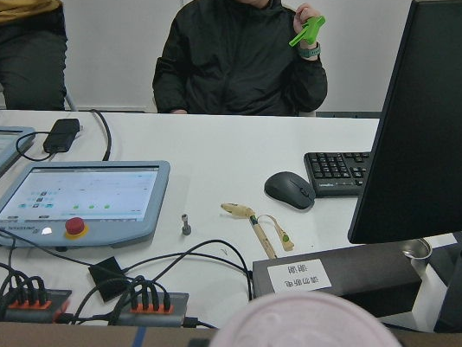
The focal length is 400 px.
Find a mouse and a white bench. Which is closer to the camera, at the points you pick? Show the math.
Mouse: at (288, 189), depth ~ 78.4 cm
White bench: at (208, 161), depth ~ 90.3 cm
Compare the depths: 78.4 < 90.3
Answer: mouse
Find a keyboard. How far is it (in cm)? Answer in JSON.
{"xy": [342, 170], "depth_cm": 85.5}
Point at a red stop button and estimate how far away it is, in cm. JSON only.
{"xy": [73, 227], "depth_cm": 65.3}
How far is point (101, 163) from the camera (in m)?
0.832
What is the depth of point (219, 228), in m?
0.726
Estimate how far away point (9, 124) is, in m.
1.009
